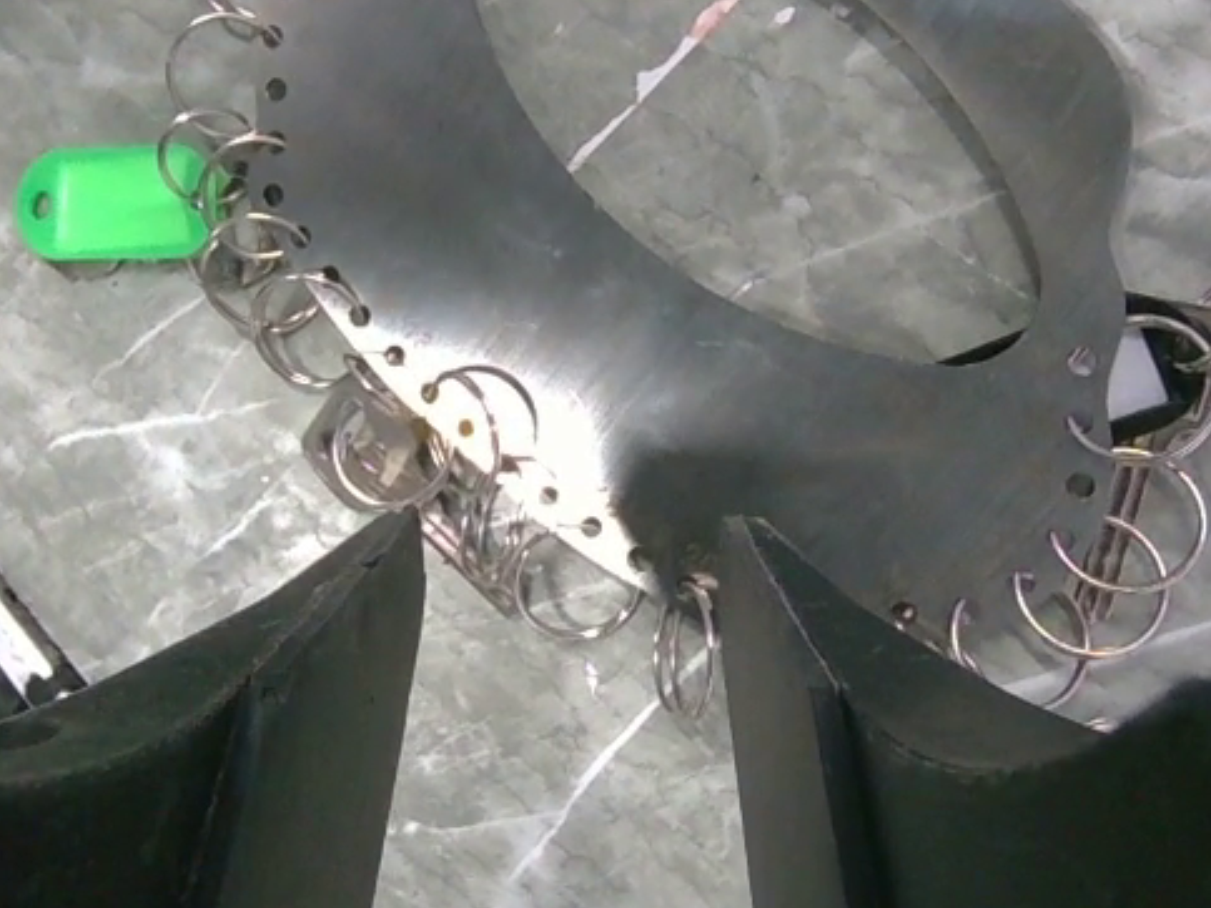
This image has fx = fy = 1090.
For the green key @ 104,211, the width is 2 cm.
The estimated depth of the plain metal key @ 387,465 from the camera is 21 cm.
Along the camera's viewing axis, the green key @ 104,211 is 21 cm out.
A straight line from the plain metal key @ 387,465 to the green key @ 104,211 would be 8 cm long.
